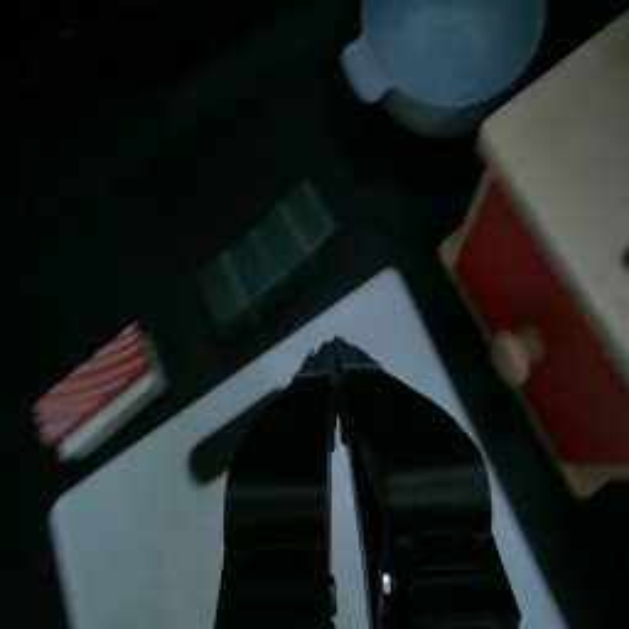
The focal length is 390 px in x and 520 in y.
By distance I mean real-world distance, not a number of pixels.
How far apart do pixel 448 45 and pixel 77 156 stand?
0.330 meters

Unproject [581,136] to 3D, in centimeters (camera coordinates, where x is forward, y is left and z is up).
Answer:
(17.3, -12.0, 6.0)

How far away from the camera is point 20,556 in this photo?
0.263 meters

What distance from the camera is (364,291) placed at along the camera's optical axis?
0.935 feet

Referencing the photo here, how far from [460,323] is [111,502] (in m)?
0.261

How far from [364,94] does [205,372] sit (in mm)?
185

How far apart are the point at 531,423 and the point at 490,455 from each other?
0.103ft

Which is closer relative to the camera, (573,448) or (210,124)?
(573,448)

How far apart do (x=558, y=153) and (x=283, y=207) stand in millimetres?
166

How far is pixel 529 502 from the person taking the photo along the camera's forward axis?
24.2cm

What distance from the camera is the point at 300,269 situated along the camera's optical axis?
0.267 metres

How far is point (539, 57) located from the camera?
323 mm

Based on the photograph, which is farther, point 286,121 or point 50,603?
point 286,121

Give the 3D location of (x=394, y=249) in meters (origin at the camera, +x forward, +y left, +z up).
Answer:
(0.291, -0.059, 0.036)

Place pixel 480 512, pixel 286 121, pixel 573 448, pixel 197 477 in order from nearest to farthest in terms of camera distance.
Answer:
pixel 480 512, pixel 573 448, pixel 197 477, pixel 286 121

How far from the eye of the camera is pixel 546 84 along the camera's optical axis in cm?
18.1

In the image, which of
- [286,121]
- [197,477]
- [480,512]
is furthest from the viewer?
[286,121]

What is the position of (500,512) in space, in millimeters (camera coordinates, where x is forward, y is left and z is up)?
(242, -116, -95)

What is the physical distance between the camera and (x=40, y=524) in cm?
26.7

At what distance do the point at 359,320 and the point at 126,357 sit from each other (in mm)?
163

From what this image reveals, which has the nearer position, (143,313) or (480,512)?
(480,512)

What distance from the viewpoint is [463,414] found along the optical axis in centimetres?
25.8

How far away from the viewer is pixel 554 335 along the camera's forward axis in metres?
0.188
